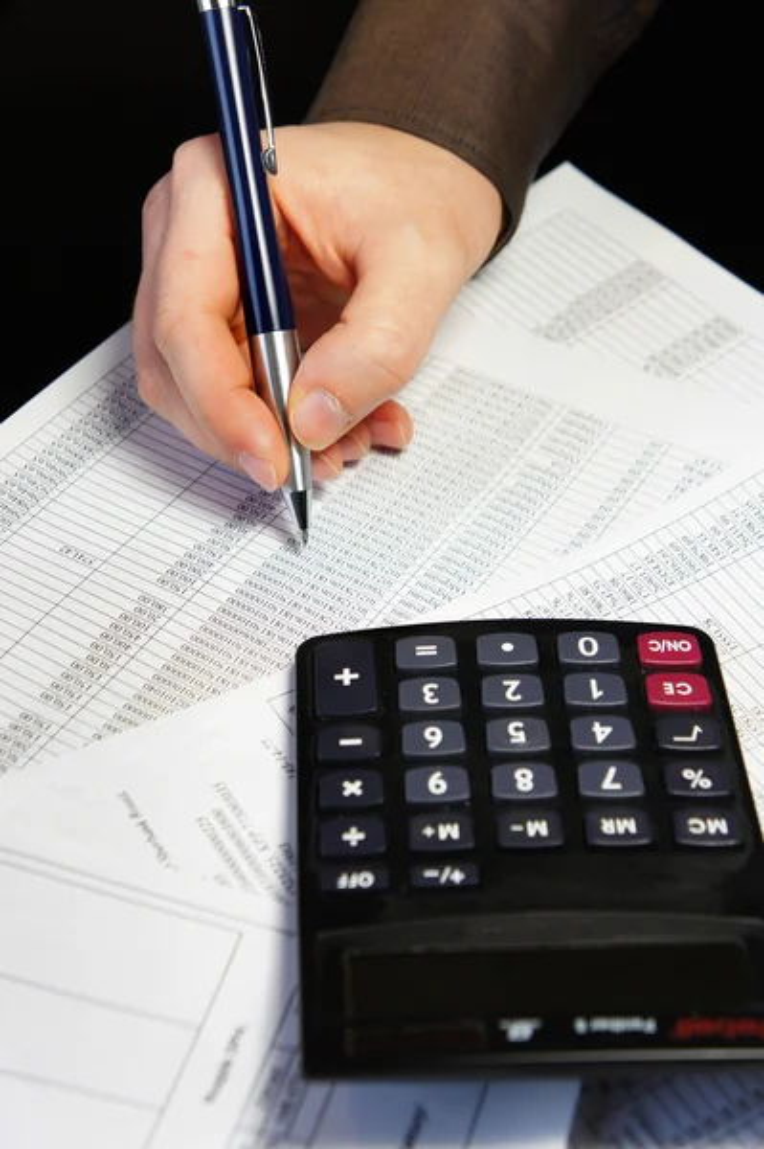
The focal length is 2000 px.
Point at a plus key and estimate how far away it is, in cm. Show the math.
Pixel: (345, 678)
Opposite edges: (345, 638), (345, 717)
Span in the image = 717 - 638 = 79 px
Real span ≈ 1.8 cm
Distance from the camera = focal length * real span / span in the image = 2000 * 1.8 / 79 = 45.6 cm
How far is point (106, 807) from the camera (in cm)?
45.1
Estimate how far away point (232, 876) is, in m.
0.440
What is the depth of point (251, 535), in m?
0.517
